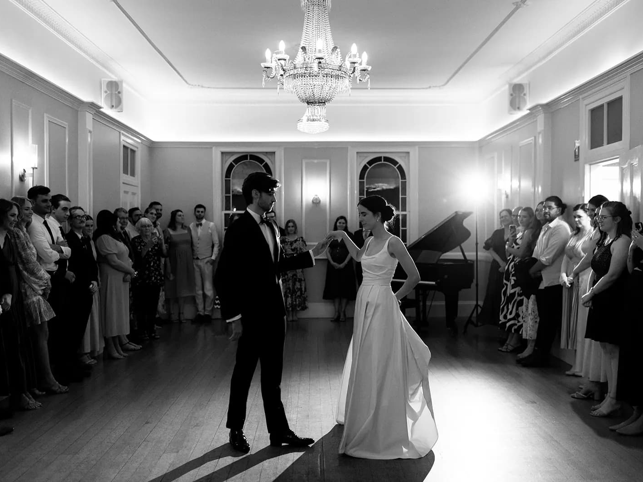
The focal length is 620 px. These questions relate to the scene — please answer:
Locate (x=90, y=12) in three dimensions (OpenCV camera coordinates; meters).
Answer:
(-2.30, -2.28, 6.23)

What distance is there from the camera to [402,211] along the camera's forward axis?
10.6 meters

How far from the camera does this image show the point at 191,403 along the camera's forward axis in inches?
199

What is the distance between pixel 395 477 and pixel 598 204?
3207 millimetres

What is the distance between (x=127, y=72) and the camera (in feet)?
28.5

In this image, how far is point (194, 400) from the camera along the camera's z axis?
16.8 feet

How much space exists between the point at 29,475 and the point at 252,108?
7903mm

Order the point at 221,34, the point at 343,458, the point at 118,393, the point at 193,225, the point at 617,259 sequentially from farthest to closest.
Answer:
the point at 193,225, the point at 221,34, the point at 118,393, the point at 617,259, the point at 343,458

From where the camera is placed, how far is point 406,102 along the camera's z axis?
10.5 meters

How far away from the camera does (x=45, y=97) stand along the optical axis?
6340 mm

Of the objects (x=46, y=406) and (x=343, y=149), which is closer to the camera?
(x=46, y=406)

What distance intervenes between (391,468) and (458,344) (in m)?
4.29

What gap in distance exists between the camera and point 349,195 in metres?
10.5

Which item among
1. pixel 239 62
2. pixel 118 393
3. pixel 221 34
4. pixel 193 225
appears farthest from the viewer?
pixel 193 225

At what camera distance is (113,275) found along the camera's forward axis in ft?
21.7

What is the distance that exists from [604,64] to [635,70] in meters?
0.76

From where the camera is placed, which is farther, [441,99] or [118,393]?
[441,99]

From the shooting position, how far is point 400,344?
377 centimetres

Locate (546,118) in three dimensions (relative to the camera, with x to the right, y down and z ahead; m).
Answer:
(2.68, -1.45, 7.32)

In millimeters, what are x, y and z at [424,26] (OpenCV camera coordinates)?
(1115, -2331, 6717)

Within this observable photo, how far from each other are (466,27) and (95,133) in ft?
14.9

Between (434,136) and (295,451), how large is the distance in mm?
7712
